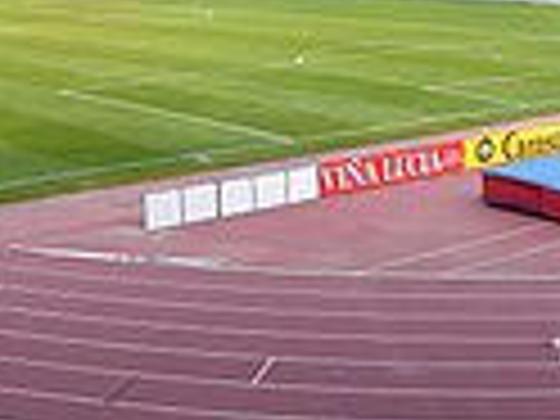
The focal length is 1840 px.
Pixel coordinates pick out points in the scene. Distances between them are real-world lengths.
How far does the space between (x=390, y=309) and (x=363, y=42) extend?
3291 cm

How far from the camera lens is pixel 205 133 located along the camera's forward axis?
34.3m

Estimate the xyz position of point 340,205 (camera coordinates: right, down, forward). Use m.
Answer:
(0.88, -0.07, 25.94)

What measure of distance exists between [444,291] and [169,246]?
440 cm

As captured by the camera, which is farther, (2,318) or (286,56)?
(286,56)

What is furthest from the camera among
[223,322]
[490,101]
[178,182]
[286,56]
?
[286,56]

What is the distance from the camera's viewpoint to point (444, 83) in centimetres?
4172

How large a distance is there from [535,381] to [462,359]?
1114 millimetres

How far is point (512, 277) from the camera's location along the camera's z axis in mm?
21009

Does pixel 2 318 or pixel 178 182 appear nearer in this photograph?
pixel 2 318

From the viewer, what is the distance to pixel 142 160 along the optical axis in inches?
1220

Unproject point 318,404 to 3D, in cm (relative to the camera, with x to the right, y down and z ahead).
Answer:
(35, 169, 1608)

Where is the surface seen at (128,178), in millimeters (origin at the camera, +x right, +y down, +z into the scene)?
(-2353, -504, 29085)

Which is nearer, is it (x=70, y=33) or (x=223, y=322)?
(x=223, y=322)

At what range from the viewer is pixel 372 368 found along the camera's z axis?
17.2 meters

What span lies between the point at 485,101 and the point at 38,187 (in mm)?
13035

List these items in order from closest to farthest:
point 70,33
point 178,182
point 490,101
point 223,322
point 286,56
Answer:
point 223,322 → point 178,182 → point 490,101 → point 286,56 → point 70,33

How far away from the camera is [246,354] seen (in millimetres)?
17868

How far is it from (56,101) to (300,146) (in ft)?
29.5

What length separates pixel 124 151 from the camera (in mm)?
32052

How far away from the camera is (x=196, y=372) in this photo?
17242 mm

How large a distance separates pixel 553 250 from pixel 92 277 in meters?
5.60

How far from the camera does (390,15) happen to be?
6189 cm
